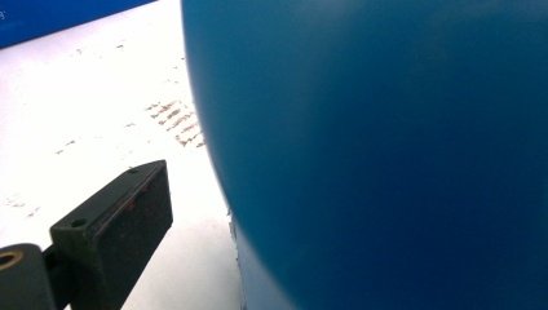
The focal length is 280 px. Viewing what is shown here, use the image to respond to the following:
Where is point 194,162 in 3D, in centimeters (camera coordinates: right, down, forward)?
(-5.9, 0.5, 21.1)

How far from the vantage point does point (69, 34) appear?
0.324 meters

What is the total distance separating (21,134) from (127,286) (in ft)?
0.720

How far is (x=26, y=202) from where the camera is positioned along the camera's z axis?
7.26 inches

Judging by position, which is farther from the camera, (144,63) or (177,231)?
(144,63)

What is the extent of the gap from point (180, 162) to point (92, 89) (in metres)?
0.130

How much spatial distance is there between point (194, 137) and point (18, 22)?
0.252m

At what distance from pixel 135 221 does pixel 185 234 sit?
97mm

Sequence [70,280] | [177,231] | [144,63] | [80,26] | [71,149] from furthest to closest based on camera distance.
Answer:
[80,26]
[144,63]
[71,149]
[177,231]
[70,280]

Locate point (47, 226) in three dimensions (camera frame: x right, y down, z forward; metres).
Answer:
(-0.141, 0.045, 0.174)

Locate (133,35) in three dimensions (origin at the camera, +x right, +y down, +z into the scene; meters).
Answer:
(-0.163, -0.141, 0.326)

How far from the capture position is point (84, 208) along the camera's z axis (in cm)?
7.4

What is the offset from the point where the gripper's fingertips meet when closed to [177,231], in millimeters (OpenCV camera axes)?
(-69, 40, 63)

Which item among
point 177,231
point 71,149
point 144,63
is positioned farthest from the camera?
point 144,63

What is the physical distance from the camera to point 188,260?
0.165 m

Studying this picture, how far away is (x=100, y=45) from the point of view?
0.310 metres

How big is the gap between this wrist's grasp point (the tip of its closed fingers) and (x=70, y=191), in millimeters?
168

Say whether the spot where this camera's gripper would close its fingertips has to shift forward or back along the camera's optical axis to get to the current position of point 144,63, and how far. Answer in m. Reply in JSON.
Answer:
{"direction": "forward", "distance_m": 0.178}

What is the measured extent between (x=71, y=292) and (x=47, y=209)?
148mm

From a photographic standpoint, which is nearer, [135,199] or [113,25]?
[135,199]

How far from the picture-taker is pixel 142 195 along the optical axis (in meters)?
0.087

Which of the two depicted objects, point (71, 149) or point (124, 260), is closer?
point (124, 260)

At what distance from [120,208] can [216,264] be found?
0.101m

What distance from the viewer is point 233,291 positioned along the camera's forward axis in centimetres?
15.5

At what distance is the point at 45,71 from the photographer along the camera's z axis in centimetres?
27.5

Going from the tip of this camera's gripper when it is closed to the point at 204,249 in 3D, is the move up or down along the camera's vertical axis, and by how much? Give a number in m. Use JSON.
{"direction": "down", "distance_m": 0.049}

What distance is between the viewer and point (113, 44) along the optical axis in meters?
0.312
